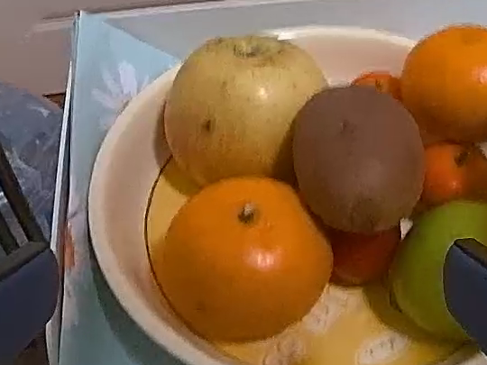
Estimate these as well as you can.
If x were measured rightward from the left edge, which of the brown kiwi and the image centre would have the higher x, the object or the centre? the object
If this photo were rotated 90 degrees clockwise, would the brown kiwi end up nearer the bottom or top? bottom
